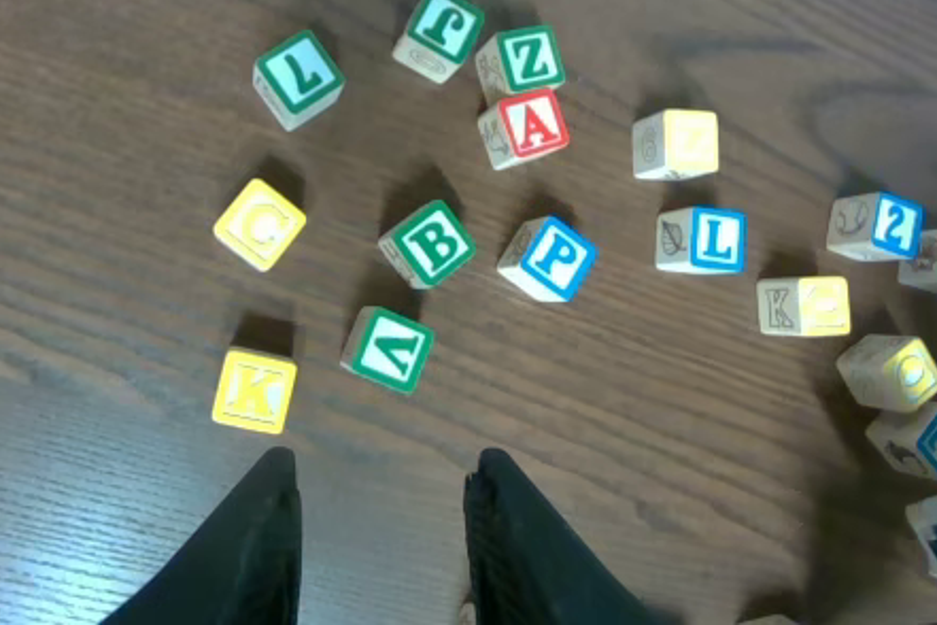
Ranked by vertical place in the image, with rank 1 nearest the top edge, which of the yellow cube near x=258, y=228 or the green-faced cube near x=296, y=75 has the lower-numbered rank?

the green-faced cube

Sweeping your eyes left to right across the picture, which one do you see second, the yellow cube near x=258, y=228 or the red-faced cube near x=523, y=126?

the red-faced cube

If the aim is to nudge the red-faced cube near x=523, y=126 so it ends up further from the yellow cube near x=258, y=228, should the gripper contact the red-faced cube near x=523, y=126 on its left or right side from the camera's perspective?

left

Where should a robot be, right or left of the green-faced cube near x=296, y=75, to pull it away from the side edge of the picture it's nearest?

right

When a scanner sweeps this picture from top to bottom, does it reach the yellow cube near x=258, y=228 earlier than the green-faced cube near x=296, y=75?

no

